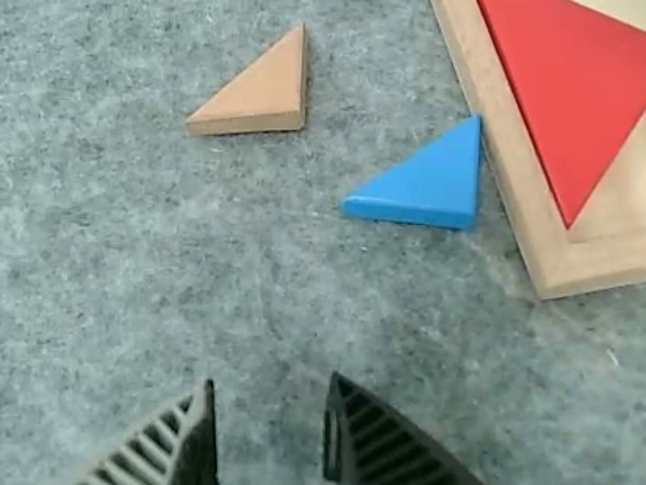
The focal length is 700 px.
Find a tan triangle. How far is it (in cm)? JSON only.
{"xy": [258, 93], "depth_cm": 20.5}
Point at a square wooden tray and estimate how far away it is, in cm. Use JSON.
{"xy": [620, 251], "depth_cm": 17.8}
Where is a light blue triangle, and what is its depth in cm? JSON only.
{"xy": [427, 182], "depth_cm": 18.8}
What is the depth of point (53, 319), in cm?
18.9
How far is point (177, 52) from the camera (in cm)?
22.9
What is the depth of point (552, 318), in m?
0.178
